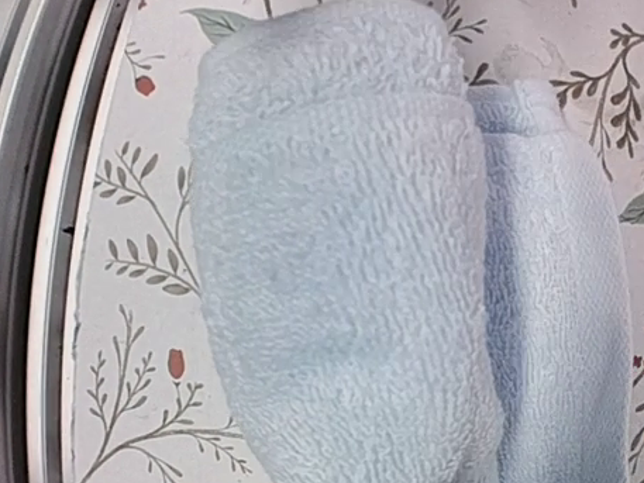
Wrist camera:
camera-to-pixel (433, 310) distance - 7.0 cm.
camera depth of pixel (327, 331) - 7.2 cm.
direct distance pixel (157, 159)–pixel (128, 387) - 6.9 cm.
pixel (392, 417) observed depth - 6.9 cm.
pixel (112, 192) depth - 14.0 cm.
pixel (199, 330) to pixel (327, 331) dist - 7.0 cm.
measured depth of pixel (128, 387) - 13.2 cm.
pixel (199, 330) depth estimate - 13.1 cm.
